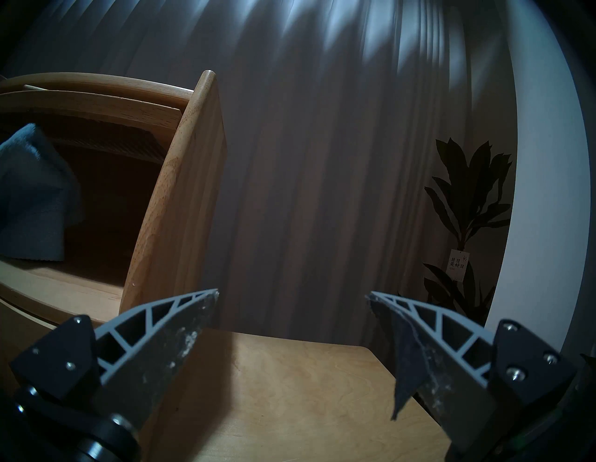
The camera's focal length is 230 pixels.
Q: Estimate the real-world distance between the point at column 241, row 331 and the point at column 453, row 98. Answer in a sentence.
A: The distance is about 1.790m.
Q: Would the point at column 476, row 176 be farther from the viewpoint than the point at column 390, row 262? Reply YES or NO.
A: NO
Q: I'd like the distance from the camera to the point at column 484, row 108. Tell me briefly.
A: Around 1.232m.
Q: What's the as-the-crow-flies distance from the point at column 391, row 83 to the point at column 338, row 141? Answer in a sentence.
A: I get 0.478m.
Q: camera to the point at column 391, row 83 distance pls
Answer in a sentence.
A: It's about 1.124m away.
